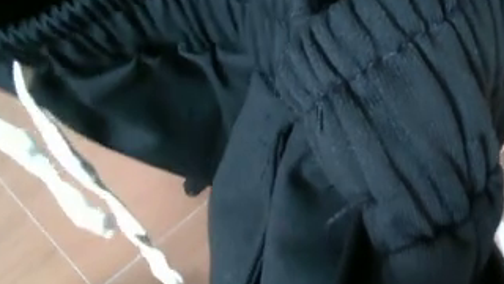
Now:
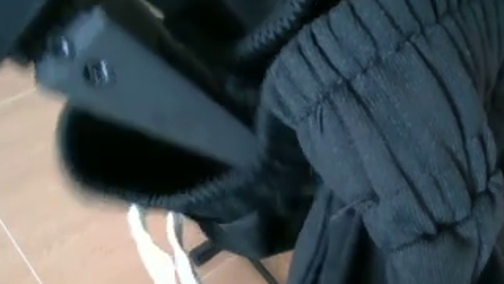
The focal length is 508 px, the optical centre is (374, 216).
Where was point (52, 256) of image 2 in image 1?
[47, 198]
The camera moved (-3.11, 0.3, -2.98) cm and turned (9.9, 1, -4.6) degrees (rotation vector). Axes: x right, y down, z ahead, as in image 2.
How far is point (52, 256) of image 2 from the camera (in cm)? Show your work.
Same point in image 1: (47, 198)
Lens distortion: too large to triangulate
Depth ≈ 126.5 cm
